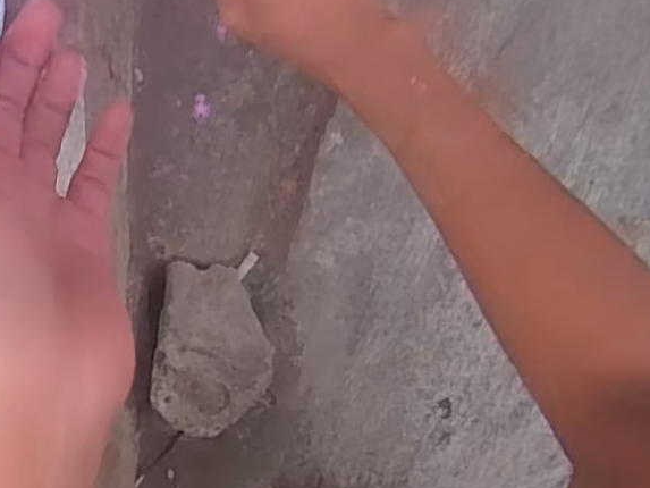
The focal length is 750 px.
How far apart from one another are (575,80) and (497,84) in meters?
0.081

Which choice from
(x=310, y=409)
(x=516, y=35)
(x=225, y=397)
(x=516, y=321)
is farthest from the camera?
(x=516, y=35)

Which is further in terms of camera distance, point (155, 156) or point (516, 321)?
point (155, 156)

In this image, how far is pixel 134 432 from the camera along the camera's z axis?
611 millimetres

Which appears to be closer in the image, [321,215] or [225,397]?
[225,397]

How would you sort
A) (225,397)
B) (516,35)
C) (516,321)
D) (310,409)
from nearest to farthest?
(516,321), (225,397), (310,409), (516,35)

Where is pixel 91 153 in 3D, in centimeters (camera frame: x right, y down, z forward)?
(-8.5, -3.2, 26.8)

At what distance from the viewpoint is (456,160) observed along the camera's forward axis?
0.372 metres

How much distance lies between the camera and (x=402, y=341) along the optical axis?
724 millimetres

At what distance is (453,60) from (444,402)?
0.324 metres

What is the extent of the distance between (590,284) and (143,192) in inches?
16.34

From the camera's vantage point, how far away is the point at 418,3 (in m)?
0.772

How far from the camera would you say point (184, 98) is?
66.0 centimetres

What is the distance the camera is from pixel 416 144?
381mm

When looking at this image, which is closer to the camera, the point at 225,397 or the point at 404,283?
the point at 225,397

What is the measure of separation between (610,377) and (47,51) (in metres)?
0.252

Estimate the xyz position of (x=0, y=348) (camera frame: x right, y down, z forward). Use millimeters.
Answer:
(-83, 27, 181)

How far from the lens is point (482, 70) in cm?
77.4

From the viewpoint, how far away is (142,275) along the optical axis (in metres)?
0.651

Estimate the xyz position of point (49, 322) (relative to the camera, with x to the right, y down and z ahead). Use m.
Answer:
(-0.074, 0.021, 0.191)

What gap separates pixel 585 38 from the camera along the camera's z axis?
0.811 metres

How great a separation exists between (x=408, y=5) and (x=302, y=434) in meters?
0.417

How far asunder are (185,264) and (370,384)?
0.208m
